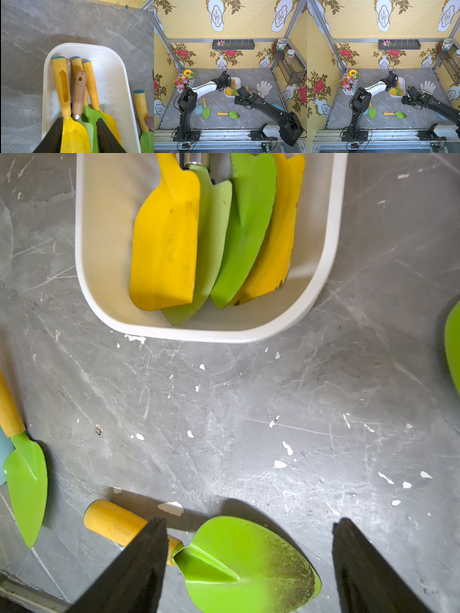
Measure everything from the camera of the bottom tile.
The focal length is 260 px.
Homework: given the wrist camera view, must the robot's hand move up or down to point directly at the green shovel at pixel 248,563? -> Down.
Please estimate how far the green shovel at pixel 248,563 lies ahead of the gripper tips along its pointing axis. (in m) No need to be exact. -> About 0.05 m.
